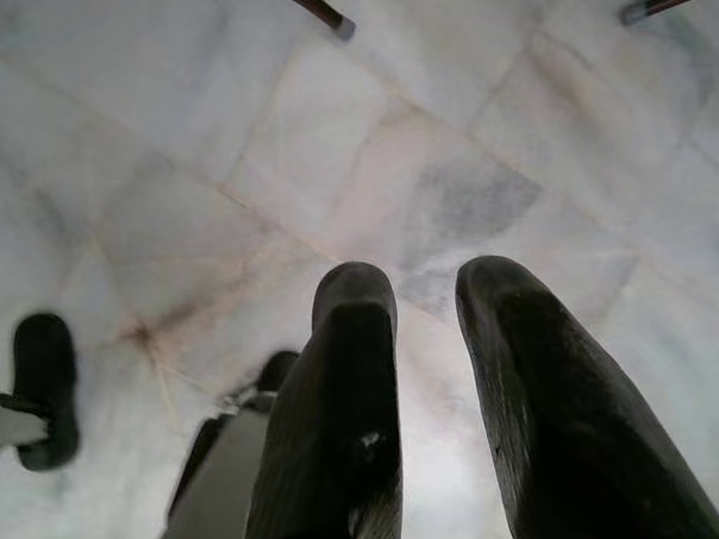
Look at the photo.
How far into the scene is point (707, 438), counting from the camera?
27.6 inches.
How far is point (600, 87) from where the picture was taken?
28.4 inches.
how about point (579, 156), is it farther than 10 inches from the camera
Yes.
Work out how far point (55, 192) is from the camera's viewpoint.
24.7 inches.
